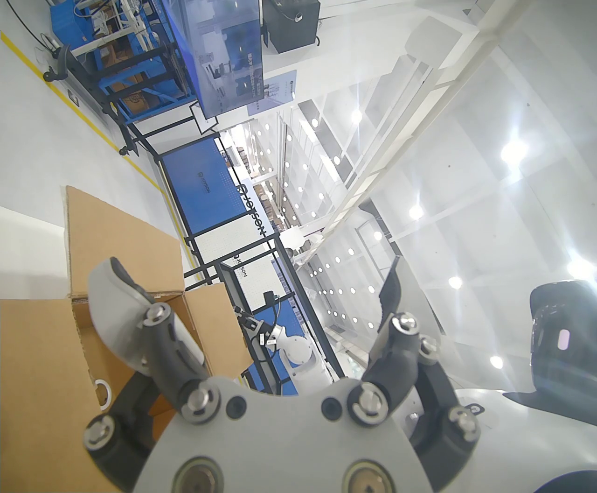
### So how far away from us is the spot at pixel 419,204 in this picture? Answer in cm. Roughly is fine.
483

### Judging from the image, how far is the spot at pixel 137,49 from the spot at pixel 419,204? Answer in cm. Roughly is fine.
536

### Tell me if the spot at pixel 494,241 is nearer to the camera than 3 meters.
No.

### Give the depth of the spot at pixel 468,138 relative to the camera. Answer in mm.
3817

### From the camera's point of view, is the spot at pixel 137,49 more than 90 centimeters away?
Yes.

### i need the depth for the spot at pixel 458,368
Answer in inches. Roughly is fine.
188

